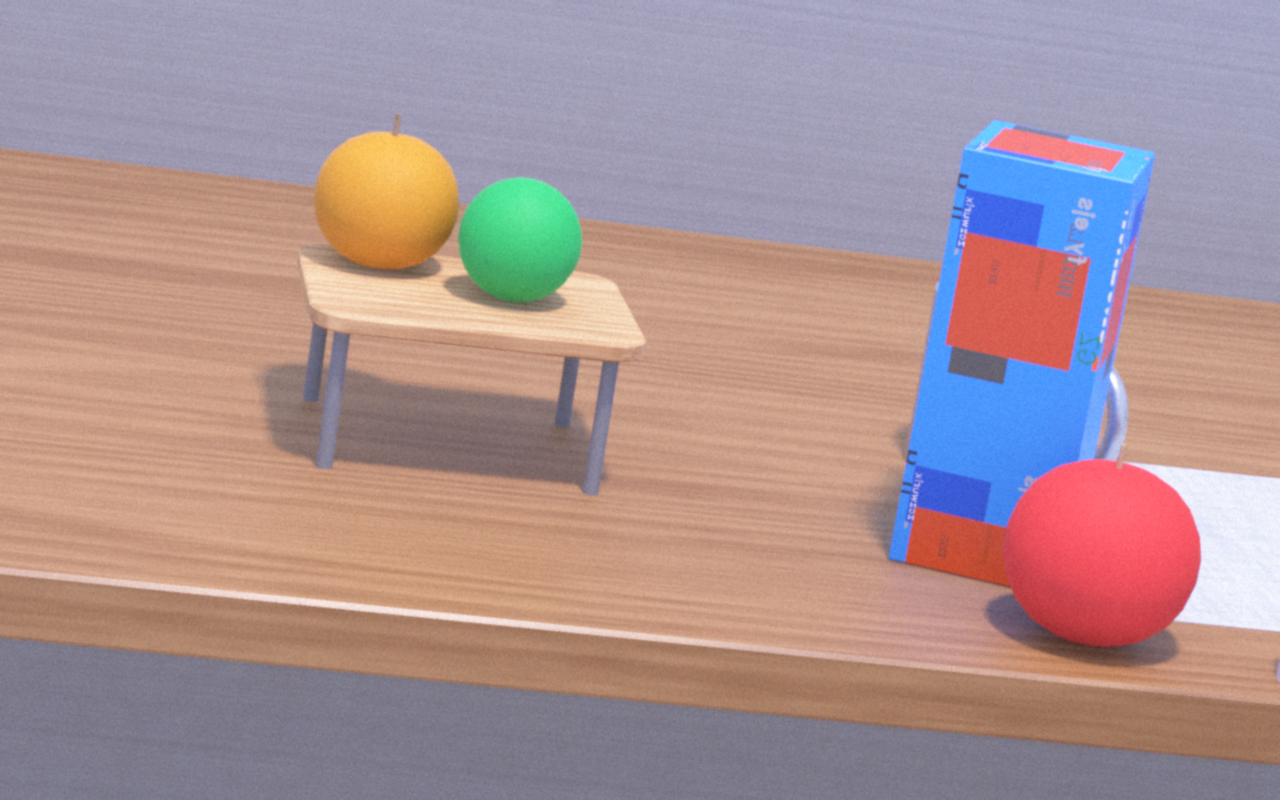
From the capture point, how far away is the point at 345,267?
5.249 ft

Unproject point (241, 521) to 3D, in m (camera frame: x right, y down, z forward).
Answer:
(-0.169, 0.051, 1.463)

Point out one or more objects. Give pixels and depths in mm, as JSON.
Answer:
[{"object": "ball", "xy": [520, 240], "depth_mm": 1554}]

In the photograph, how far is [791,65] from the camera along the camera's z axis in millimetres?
2073

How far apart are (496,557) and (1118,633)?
264 mm

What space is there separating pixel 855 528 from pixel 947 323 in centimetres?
12.1

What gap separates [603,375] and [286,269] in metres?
0.36

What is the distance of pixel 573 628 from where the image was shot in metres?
1.40

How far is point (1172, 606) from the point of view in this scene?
1452 mm

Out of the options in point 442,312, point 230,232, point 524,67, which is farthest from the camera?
point 524,67

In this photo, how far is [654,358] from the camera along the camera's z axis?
180.9 centimetres

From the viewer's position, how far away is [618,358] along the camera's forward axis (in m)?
1.54

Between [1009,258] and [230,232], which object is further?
[230,232]

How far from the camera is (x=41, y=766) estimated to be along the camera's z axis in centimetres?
215.0

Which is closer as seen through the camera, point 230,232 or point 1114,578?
point 1114,578

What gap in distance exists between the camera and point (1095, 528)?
56.57 inches

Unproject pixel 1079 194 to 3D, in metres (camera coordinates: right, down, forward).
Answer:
(0.189, -0.088, 1.485)

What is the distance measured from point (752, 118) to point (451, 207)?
51.8 centimetres
